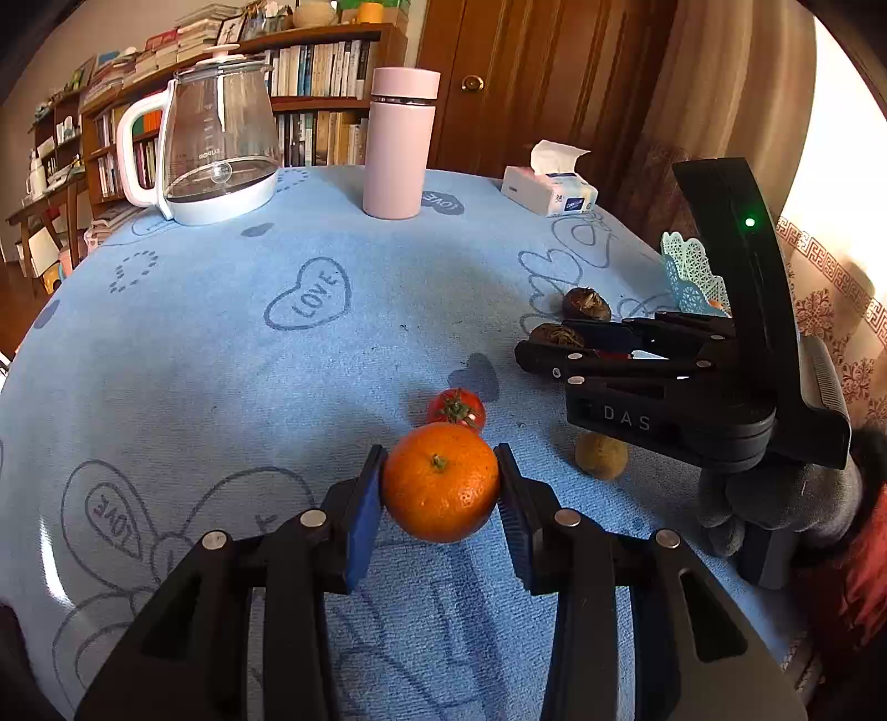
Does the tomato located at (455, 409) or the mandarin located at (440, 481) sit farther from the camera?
the tomato
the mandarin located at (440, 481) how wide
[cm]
approximately 3.6cm
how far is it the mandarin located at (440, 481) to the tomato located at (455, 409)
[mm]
approximately 56mm
